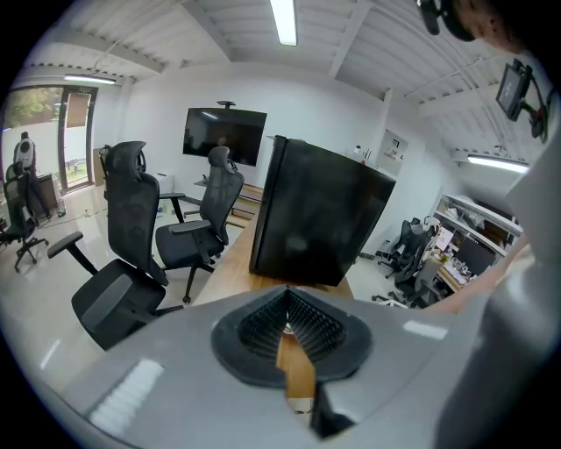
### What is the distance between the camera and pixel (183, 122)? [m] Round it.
Depth: 1.63 m.

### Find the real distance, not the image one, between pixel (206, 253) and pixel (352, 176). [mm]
It comes to 939 mm.

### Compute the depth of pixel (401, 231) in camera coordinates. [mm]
I'd estimate 1802 mm.

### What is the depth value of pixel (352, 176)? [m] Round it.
Roughly 0.33 m.

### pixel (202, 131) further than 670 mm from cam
Yes.

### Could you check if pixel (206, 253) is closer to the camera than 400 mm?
No.

